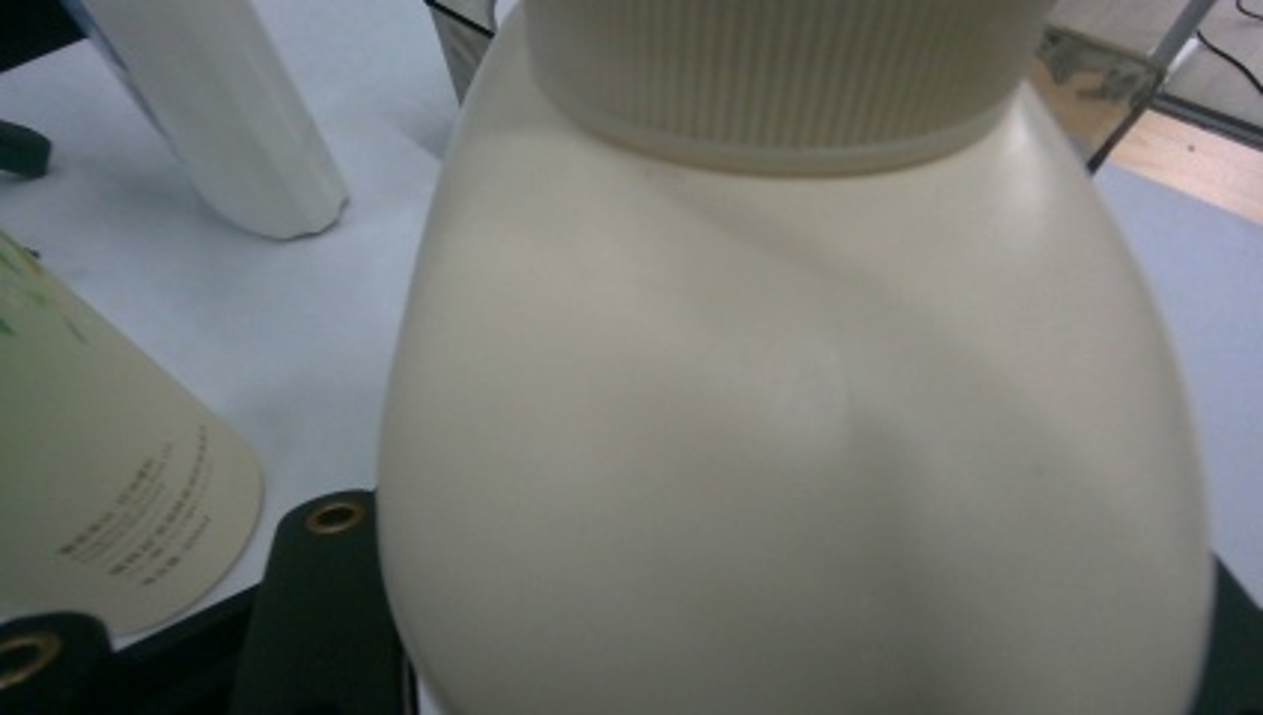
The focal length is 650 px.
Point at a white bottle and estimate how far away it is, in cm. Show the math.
Position in the image: (224, 120)
Edges: (165, 136), (277, 57)
Apparent span = sqrt((277 - 165)^2 + (136 - 57)^2) = 137 px
Physical span ≈ 5.8 cm
Distance = focal length * physical span / apparent span = 650 * 5.8 / 137 = 27.5 cm
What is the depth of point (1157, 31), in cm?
144.1
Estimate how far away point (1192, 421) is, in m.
0.24
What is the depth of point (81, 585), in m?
0.18
